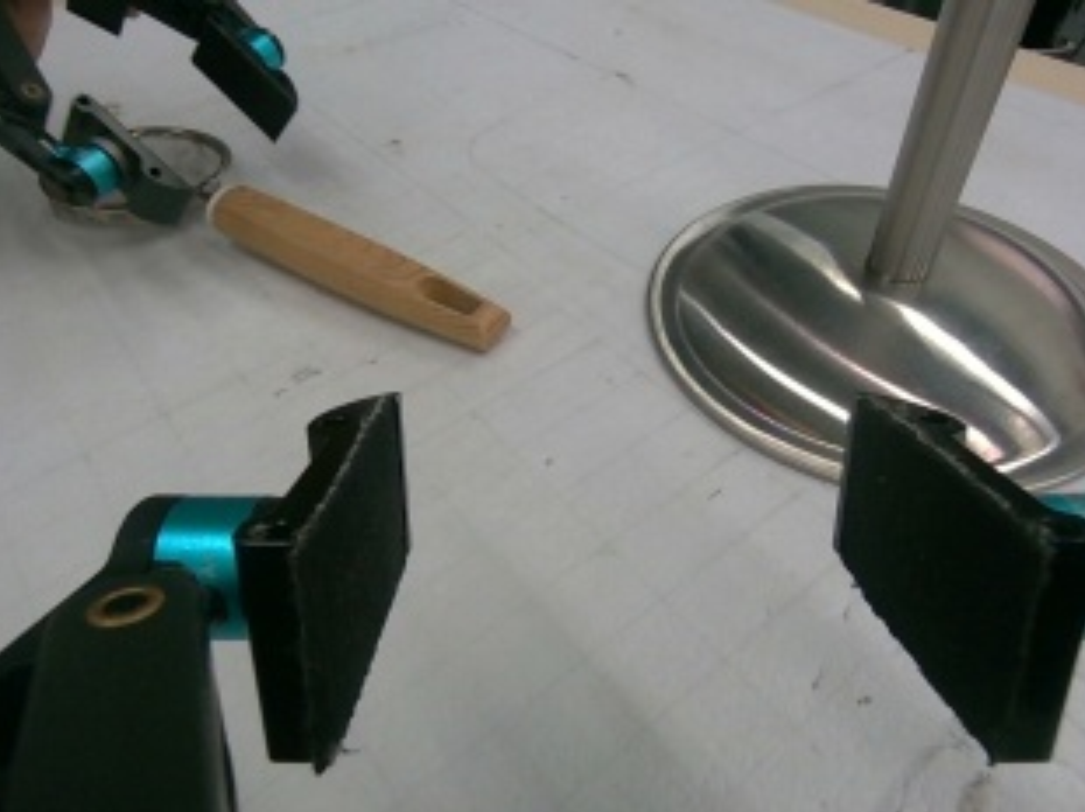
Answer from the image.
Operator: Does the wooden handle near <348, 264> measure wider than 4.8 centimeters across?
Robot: no
